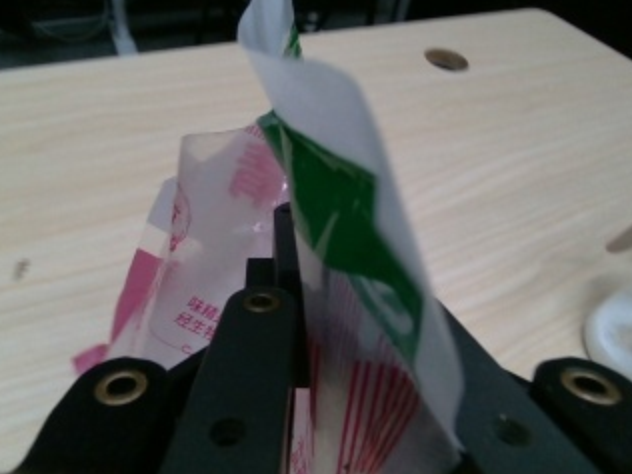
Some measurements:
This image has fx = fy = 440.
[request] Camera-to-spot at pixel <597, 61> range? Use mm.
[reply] 554
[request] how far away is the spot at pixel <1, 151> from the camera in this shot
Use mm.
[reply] 292
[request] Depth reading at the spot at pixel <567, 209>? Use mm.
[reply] 361
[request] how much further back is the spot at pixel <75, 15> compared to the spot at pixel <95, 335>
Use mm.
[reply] 1278
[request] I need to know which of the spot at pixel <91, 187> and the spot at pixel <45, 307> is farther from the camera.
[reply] spot at pixel <91, 187>
